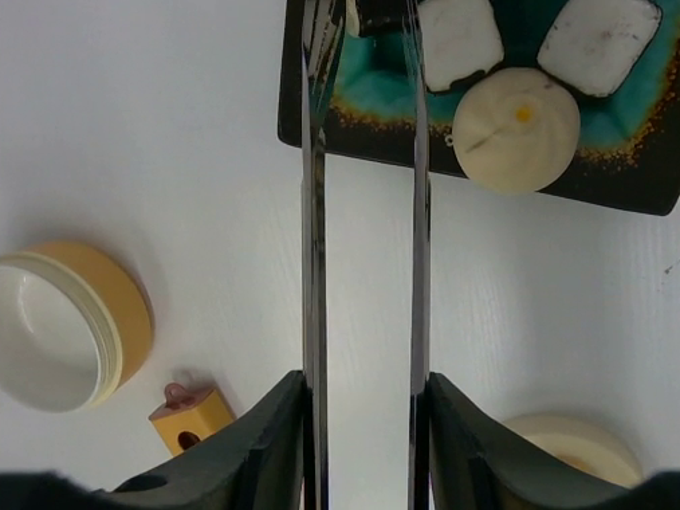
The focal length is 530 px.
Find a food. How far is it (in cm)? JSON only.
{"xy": [517, 125], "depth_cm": 23.0}
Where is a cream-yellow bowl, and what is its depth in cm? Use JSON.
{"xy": [54, 316], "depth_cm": 39.7}
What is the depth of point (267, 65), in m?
0.29
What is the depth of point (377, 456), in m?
0.38
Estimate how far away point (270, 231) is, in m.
0.33
